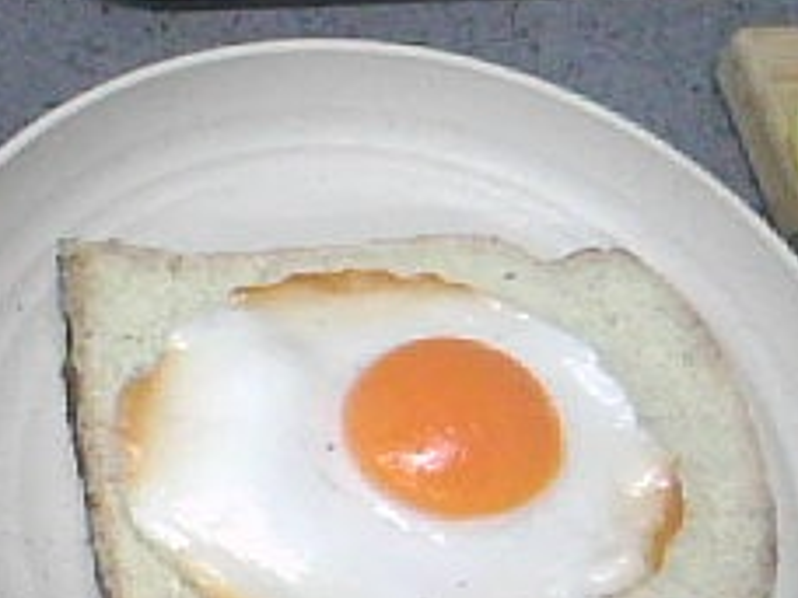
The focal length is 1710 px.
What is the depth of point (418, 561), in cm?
30.9
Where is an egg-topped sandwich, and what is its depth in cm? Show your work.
Pixel: (418, 487)
Endpoints: (87, 511), (745, 416)
Span in pixels = √((745 − 87)² + (511 − 416)²) = 665 px
Physical span ≈ 13.4 cm
Distance = focal length × physical span / span in pixels = 1710 × 13.4 / 665 = 34.5 cm
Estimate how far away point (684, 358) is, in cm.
35.0
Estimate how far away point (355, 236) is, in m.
0.372
